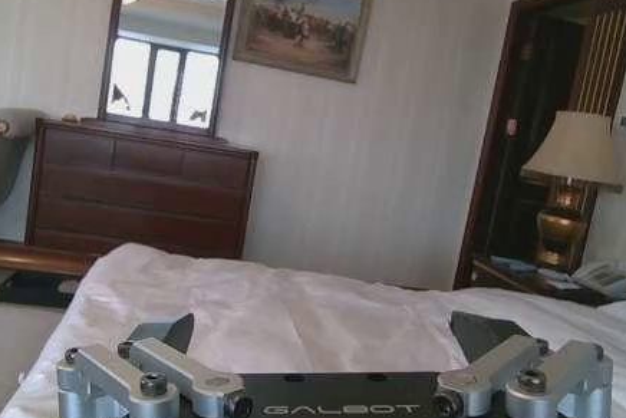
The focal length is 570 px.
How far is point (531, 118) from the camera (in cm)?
365.9
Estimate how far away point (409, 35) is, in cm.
367.5
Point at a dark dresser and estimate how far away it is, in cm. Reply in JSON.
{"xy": [114, 183], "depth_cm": 302.0}
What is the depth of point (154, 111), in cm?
343.5
